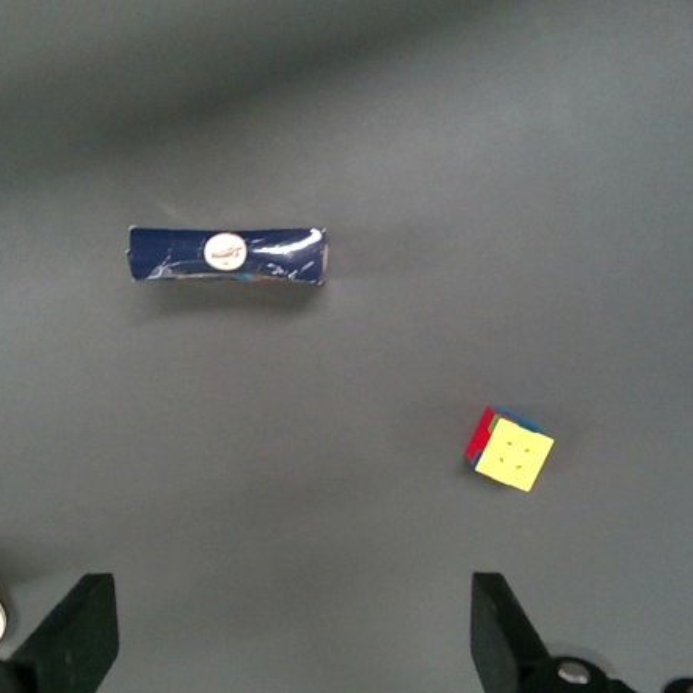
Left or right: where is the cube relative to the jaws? right
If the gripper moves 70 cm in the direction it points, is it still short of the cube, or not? nope
